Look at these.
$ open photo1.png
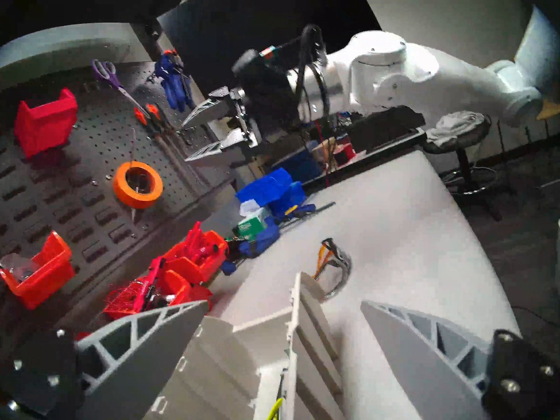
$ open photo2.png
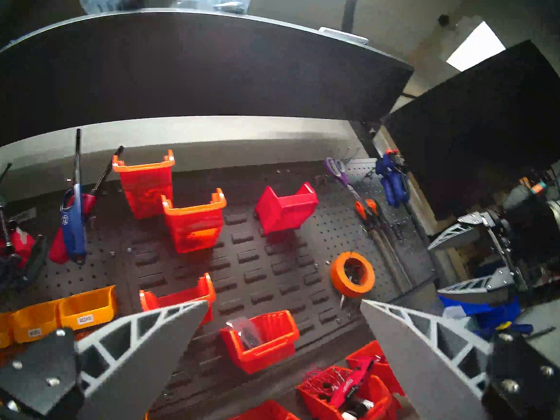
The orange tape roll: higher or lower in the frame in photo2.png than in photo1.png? lower
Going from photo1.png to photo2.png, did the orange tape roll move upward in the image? no
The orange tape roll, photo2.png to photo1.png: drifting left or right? left
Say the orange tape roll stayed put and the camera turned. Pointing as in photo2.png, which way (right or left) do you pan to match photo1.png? right
